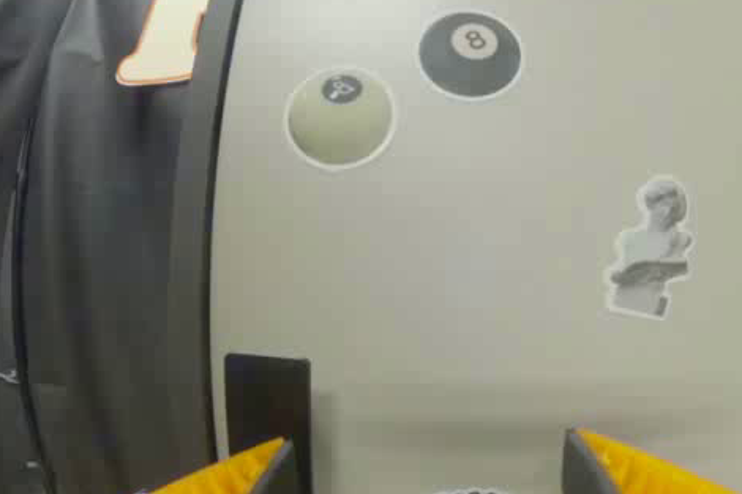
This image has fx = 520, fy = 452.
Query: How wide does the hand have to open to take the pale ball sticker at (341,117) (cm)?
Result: 3.8 cm.
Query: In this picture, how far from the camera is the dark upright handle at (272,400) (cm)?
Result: 15.9 cm.
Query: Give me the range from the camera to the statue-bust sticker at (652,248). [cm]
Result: 17.6 cm.
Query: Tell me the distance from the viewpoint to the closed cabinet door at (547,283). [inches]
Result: 6.8 in.
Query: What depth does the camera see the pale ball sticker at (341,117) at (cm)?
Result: 17.5 cm.
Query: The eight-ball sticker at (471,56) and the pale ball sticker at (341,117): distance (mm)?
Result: 54 mm.
